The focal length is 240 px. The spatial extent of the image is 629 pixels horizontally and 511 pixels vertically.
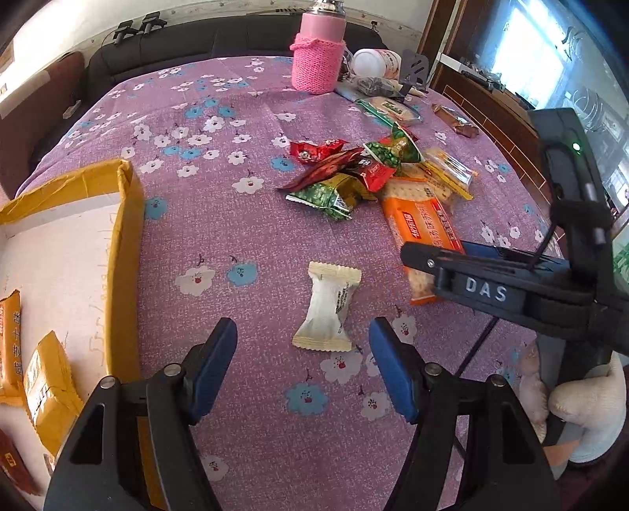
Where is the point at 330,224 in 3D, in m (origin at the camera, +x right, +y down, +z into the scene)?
(0.022, -0.027, 0.192)

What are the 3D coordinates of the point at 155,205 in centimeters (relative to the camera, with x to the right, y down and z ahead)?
(-12.7, -4.5, 17.8)

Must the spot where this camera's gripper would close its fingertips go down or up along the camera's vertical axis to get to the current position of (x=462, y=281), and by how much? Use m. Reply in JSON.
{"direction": "up", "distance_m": 0.024}

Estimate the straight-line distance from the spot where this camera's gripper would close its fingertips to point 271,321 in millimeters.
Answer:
25

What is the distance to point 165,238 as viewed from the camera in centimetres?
16.4

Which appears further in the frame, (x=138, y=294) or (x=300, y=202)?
(x=300, y=202)

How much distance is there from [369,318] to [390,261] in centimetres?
5.1

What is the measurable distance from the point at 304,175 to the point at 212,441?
0.651 feet

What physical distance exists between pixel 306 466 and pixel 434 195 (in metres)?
0.243

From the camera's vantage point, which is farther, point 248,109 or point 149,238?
point 248,109

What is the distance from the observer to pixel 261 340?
0.138 m

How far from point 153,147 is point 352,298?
10.19 inches

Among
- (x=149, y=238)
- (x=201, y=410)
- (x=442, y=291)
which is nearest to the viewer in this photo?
(x=201, y=410)

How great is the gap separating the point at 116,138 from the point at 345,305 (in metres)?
0.307

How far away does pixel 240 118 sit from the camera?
0.254m

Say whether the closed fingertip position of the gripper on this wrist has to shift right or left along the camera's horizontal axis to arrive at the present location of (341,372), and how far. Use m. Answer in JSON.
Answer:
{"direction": "right", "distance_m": 0.024}

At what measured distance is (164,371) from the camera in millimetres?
71

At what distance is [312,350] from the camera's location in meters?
0.140

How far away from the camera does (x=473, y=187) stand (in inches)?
10.25

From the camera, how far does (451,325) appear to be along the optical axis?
0.159 metres

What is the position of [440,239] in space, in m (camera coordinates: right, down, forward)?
(0.112, -0.015, 0.174)

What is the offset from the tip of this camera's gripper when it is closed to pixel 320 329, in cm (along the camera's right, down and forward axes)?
(1.1, 0.7, 0.4)

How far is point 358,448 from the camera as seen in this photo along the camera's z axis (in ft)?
0.356

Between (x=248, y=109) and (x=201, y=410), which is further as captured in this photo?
(x=248, y=109)

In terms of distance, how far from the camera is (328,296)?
0.139 m

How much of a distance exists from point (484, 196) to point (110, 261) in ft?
1.303

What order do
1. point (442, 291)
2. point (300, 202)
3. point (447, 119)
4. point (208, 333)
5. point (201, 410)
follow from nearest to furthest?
point (201, 410), point (442, 291), point (208, 333), point (300, 202), point (447, 119)
